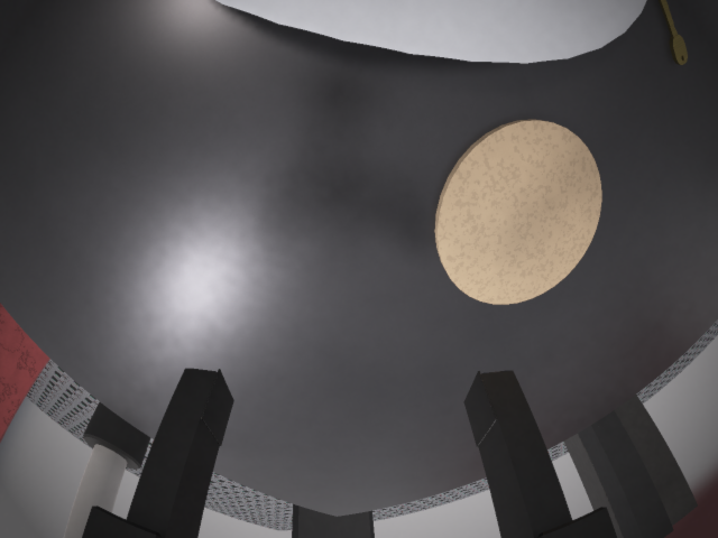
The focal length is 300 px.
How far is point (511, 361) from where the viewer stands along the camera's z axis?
196mm

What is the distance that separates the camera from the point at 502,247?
0.140 m

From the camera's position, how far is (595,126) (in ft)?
0.362

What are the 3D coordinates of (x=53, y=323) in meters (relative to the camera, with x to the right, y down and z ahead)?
(-0.251, 0.045, 0.157)

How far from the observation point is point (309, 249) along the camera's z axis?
0.140m

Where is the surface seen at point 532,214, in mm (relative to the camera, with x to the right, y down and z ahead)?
(85, -27, 132)

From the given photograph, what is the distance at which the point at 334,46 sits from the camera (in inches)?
3.70

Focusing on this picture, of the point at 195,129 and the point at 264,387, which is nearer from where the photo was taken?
the point at 195,129

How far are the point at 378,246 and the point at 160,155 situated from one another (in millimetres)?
110

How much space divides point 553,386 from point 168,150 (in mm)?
329

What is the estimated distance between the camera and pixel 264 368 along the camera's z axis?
18.2cm

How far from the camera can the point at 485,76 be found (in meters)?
0.101

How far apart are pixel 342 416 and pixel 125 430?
0.295 meters

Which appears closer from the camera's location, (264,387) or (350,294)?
(350,294)

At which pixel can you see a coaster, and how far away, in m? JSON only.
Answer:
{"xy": [517, 212], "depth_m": 0.131}

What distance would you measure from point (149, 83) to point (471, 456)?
0.421 metres

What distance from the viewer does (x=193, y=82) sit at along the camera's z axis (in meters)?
0.095

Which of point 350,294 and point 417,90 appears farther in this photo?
point 350,294
